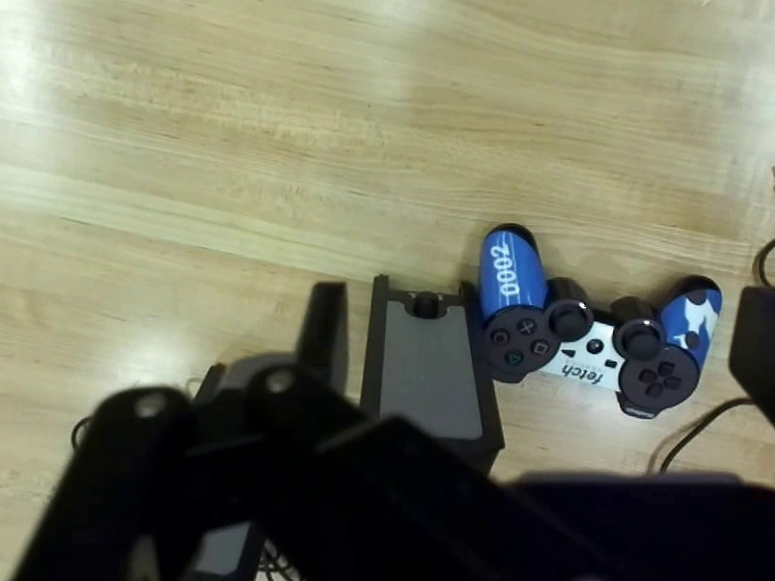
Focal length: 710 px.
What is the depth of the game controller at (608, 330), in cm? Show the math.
Real size ≈ 14.2 cm
Opposite edges: (480, 295), (706, 357)
Size in pixels = √((706 − 480)² + (357 − 295)²) = 234 px
Depth = focal length × real size / size in pixels = 710 × 14.2 / 234 = 43.1 cm
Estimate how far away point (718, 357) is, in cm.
47.9
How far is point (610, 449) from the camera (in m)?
0.497
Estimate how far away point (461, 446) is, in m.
0.299
